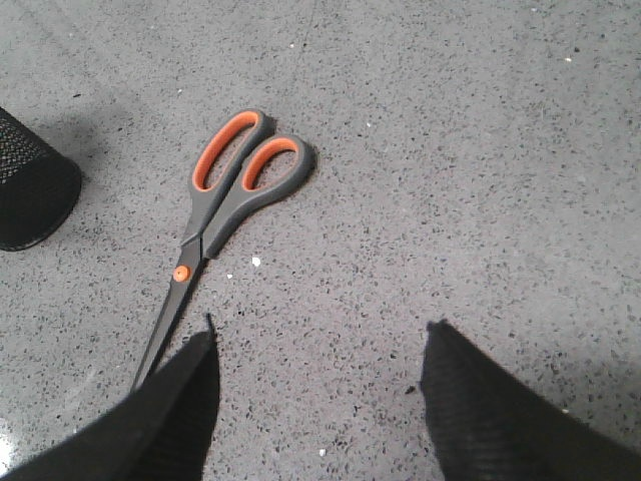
The camera is separated from the surface at x=388, y=54 by 0.334 m.
Of the two, the surface at x=313, y=118 and the surface at x=215, y=387, the one nearest the camera is the surface at x=215, y=387.
A straight line from the surface at x=111, y=173 to the surface at x=552, y=35 would be 0.310 m long.
